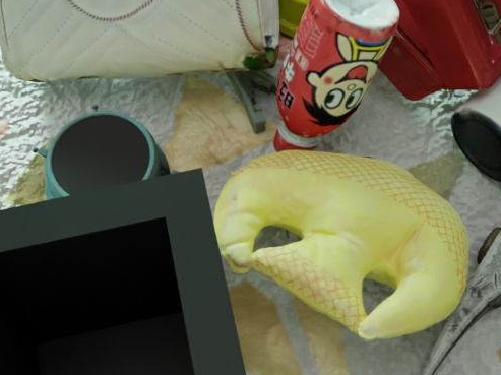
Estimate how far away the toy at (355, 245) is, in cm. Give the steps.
Edges: (229, 178), (461, 298)
Physical span: about 17.1 cm
Apparent span = sqrt((461 - 229)^2 + (298 - 178)^2) = 261 px
Focal length: about 930 px
Distance = focal length * physical span / apparent span = 930 * 17.1 / 261 = 60.9 cm
